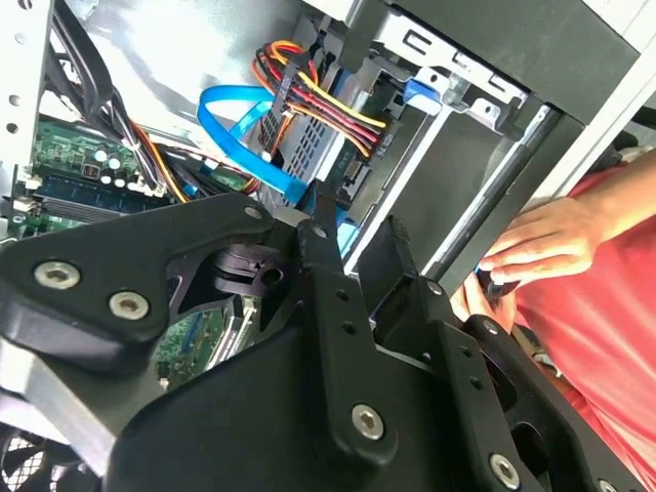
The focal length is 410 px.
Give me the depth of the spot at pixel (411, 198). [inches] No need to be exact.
Estimated at 11 in.

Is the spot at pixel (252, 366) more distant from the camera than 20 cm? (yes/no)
no

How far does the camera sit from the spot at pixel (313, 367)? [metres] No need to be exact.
The spot at pixel (313, 367) sits about 0.07 m away.

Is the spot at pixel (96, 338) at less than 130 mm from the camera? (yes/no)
yes

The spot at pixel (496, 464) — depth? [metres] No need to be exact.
It's roughly 0.07 m from the lens.

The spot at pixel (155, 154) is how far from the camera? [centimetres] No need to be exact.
Approximately 25 cm.

